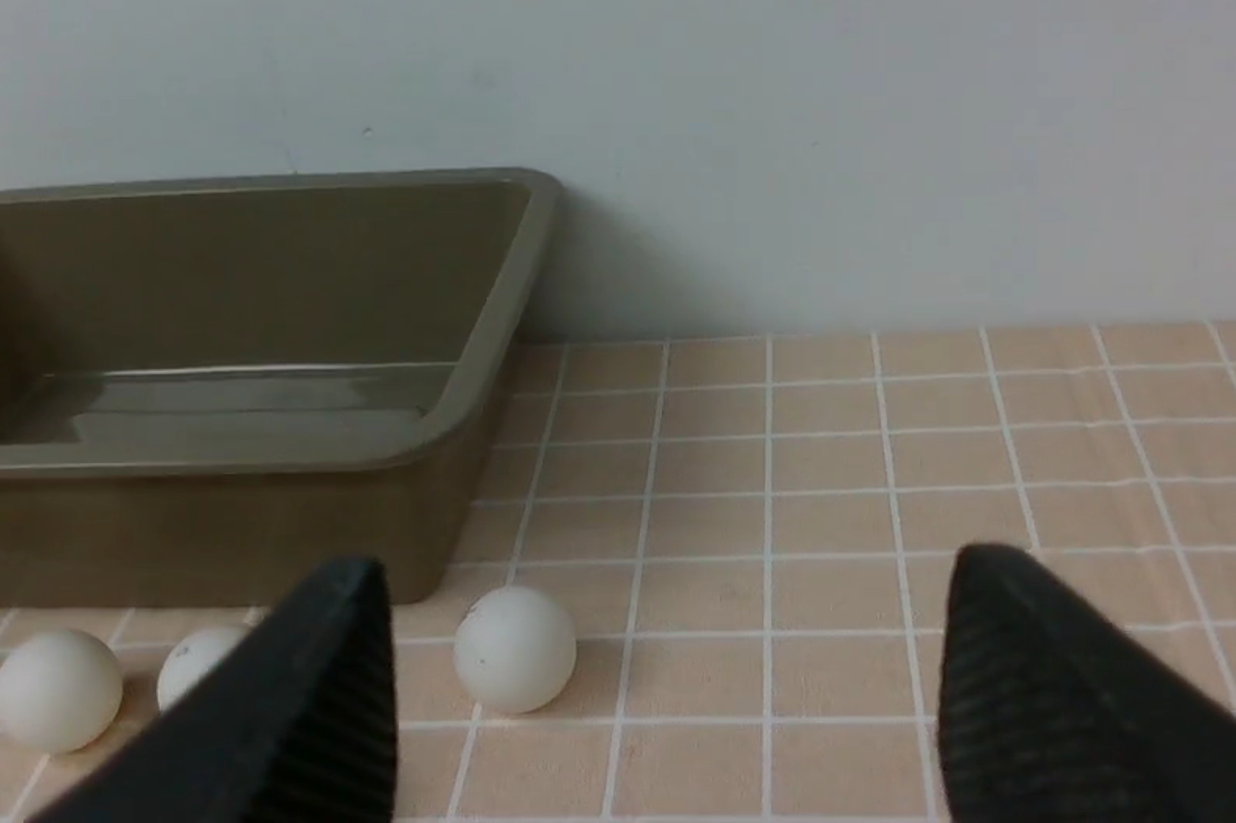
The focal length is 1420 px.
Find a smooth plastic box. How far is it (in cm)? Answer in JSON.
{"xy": [130, 398], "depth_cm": 67.4}
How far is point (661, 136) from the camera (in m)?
0.629
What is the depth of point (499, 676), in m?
0.449
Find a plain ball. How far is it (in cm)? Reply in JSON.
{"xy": [513, 637], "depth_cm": 44.9}
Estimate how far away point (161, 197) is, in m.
0.653
